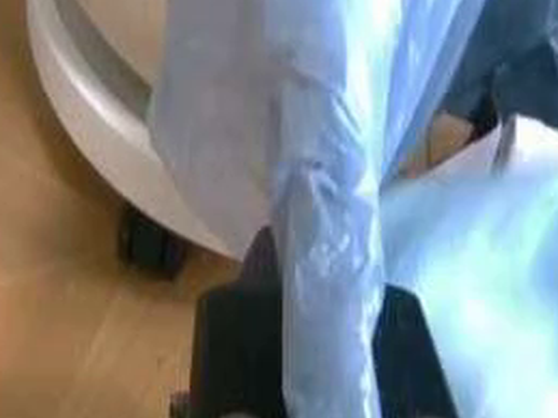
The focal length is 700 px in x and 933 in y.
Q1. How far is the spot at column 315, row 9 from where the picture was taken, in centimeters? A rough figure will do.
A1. about 11cm

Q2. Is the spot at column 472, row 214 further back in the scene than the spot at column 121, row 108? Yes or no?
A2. no

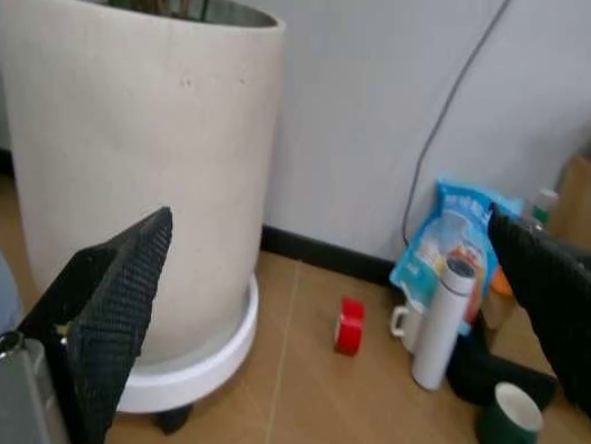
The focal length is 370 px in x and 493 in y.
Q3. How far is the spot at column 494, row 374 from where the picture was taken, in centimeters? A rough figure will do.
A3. about 77cm

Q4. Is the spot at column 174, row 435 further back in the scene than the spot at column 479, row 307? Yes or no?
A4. no

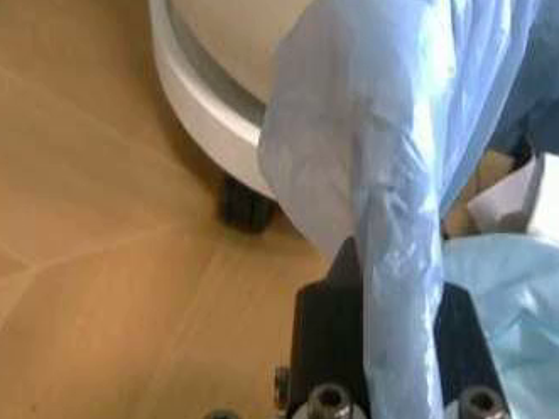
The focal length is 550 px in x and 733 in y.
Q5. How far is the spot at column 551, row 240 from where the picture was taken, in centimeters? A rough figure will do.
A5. about 17cm

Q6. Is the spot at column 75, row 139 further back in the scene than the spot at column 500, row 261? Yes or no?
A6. yes

